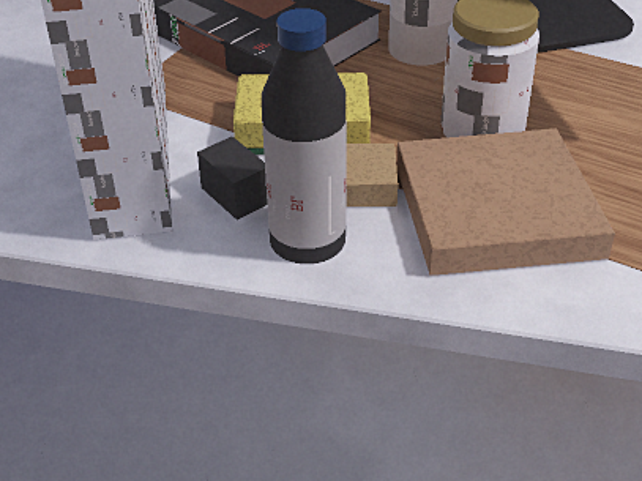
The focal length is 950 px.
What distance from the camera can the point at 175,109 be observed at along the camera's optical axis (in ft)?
2.68

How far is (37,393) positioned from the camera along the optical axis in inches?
65.07

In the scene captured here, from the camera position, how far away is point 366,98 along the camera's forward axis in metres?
0.77

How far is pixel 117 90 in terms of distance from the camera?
24.02 inches

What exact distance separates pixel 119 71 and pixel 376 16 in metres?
0.35

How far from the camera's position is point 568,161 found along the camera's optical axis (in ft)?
2.34

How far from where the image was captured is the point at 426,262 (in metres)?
0.67

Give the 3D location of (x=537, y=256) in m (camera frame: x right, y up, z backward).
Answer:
(0.148, -0.010, -0.659)

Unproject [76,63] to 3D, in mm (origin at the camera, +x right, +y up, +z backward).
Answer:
(-156, 113, -592)

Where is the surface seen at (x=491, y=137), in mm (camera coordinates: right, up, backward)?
(132, 80, -737)

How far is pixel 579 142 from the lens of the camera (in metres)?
0.77

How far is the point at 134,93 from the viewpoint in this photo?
614 millimetres

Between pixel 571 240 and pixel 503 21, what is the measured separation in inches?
6.72

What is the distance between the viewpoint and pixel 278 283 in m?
0.66
